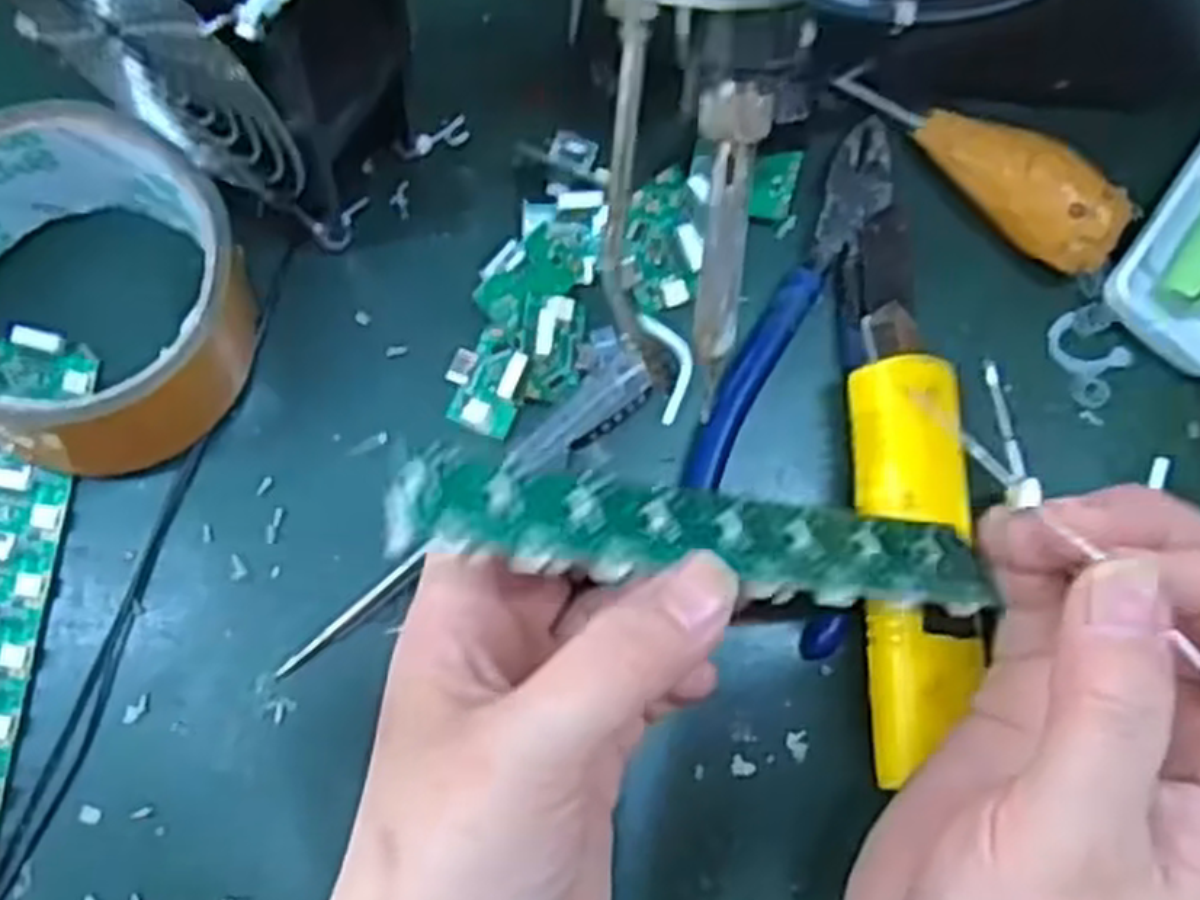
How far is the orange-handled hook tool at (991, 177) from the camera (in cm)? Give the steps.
Edges: (846, 77), (1082, 279)
Actual size parallel to the image plane ≈ 9.0 cm
Apparent size = √((1082 − 846)² + (279 − 77)²) = 311 px
Focal length ≈ 1160 px
Distance from the camera = focal length × actual size / apparent size = 1160 × 9.0 / 311 = 33.6 cm
